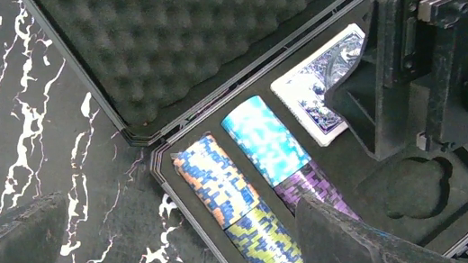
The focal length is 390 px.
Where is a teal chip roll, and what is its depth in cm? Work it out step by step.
Location: (263, 137)
Edge pixels: (237, 106), (292, 173)
Size in pixels = √((292 − 237)² + (173 − 106)²) = 87 px
Physical size ≈ 6.8 cm
Distance = focal length × physical size ÷ size in pixels = 390 × 6.8 ÷ 87 = 30.5 cm
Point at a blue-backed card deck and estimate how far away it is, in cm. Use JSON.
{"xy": [300, 87], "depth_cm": 31.8}
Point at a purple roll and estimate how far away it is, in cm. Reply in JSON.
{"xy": [308, 182], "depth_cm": 29.4}
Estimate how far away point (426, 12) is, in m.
0.181
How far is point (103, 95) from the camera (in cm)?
28.3
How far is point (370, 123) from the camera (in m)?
0.252
